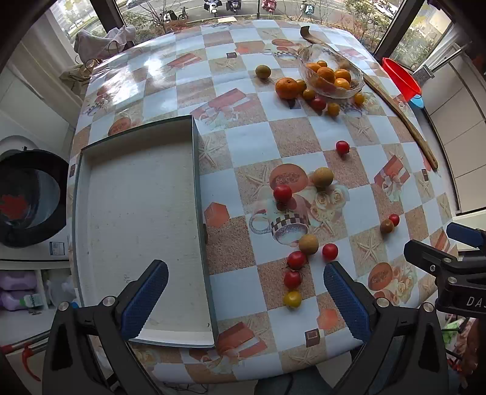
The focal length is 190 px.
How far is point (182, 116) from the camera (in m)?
0.220
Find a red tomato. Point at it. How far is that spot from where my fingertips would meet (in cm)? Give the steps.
Where the fingertips would meet: at (244, 256), depth ≈ 13.1 cm
Red tomato: at (296, 259), depth ≈ 20.6 cm
Forward = object depth - fingertip depth = 20.6 - 13.1 = 7.5 cm
Right of the fingertips ≈ 6.0 cm
Down from the fingertips ≈ 2.6 cm
Distance = √(forward² + right² + down²) = √(7.5² + 6.0² + 2.6²) = 10.0 cm
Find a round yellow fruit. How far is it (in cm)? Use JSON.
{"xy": [262, 70], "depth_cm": 25.7}
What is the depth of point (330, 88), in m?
0.230
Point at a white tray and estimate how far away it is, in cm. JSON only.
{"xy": [137, 210], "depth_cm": 22.8}
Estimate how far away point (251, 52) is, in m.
0.292
